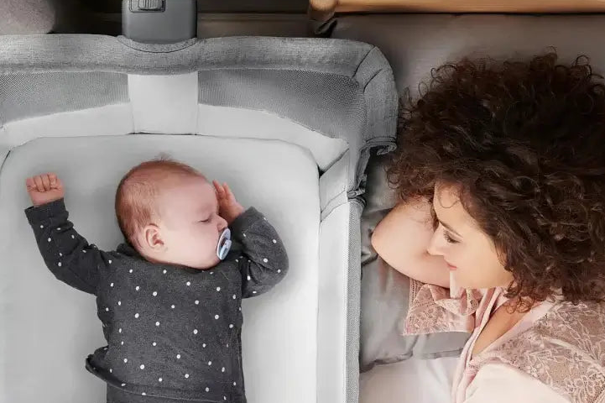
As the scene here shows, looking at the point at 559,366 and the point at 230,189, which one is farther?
the point at 230,189

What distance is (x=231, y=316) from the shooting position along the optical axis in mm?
1162

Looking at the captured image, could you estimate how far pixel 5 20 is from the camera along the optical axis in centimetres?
100

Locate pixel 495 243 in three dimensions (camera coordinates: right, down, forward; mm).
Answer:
(252, 55, 877)

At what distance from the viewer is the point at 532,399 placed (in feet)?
2.77

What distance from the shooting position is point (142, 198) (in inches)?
44.8

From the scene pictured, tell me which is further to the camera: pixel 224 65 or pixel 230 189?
pixel 230 189

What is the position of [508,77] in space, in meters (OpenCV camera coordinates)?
(0.29, -0.17, 0.96)

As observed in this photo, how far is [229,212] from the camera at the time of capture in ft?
4.06

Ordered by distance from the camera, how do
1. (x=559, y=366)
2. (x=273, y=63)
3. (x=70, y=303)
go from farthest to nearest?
(x=70, y=303) → (x=273, y=63) → (x=559, y=366)

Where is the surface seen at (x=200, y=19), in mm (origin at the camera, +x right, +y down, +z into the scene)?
(-226, -401, 1515)

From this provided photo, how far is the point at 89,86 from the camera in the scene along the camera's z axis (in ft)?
3.47

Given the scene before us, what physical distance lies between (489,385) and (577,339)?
0.13m

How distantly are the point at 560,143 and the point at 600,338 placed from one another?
268 mm

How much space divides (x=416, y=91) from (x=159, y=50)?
411 millimetres

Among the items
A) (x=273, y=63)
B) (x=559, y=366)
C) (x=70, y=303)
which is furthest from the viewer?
(x=70, y=303)

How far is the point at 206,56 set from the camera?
3.37 feet

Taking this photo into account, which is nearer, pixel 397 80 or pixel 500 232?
pixel 500 232

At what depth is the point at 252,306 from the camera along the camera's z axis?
1.25 m

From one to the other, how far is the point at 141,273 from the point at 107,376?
188mm

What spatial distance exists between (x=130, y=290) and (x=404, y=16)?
25.6 inches

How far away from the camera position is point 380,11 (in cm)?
111

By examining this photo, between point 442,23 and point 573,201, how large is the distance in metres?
0.40
